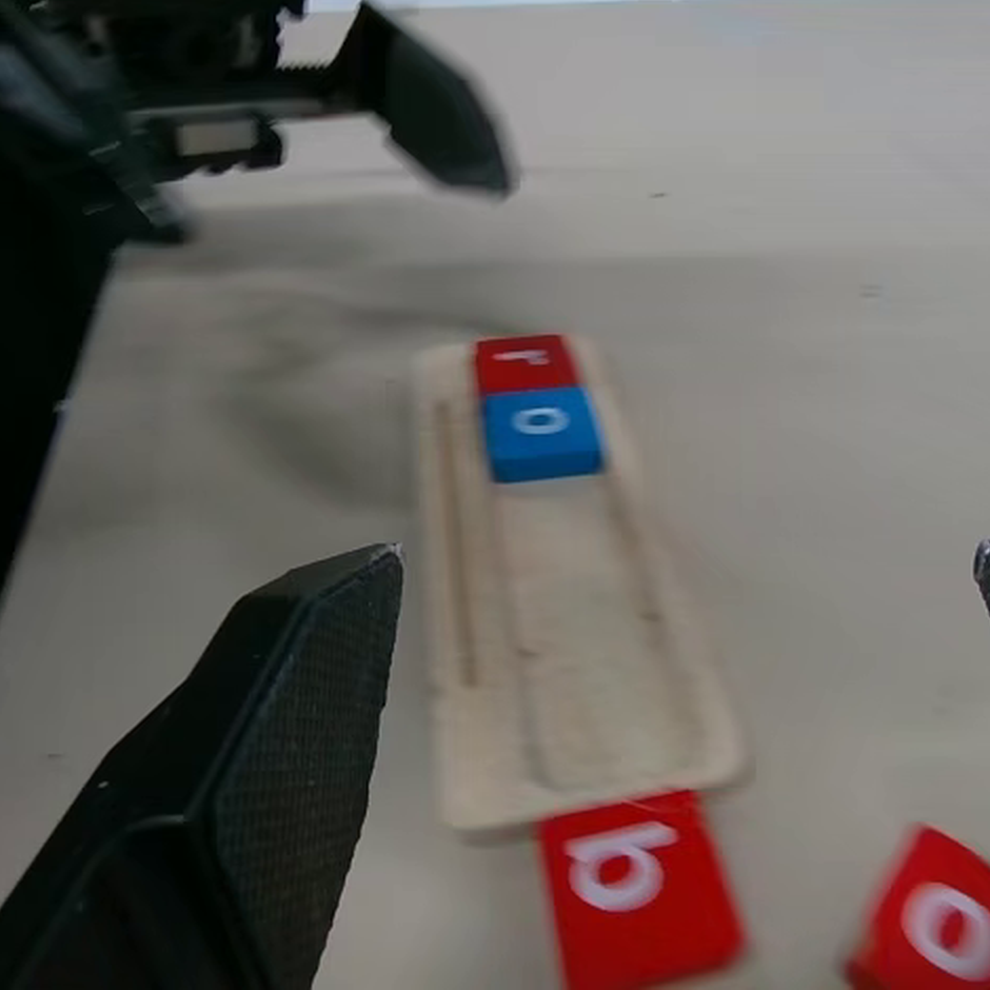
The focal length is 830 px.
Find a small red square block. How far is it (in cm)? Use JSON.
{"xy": [643, 904], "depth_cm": 13.8}
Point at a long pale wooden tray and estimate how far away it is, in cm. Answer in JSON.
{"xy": [582, 696], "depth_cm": 17.1}
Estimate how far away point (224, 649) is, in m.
0.069
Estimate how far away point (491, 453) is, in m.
0.224
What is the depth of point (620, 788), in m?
0.155
